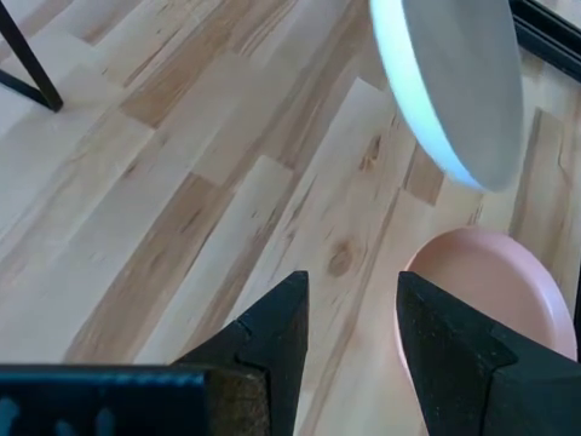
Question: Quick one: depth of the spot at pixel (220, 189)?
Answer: Estimated at 349 mm.

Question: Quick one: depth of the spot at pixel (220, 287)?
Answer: Estimated at 319 mm.

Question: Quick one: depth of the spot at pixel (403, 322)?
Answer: Estimated at 95 mm.

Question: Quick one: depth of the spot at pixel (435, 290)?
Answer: Estimated at 90 mm.

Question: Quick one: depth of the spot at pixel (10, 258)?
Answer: Estimated at 296 mm.

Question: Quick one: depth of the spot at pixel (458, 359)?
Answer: Estimated at 68 mm.

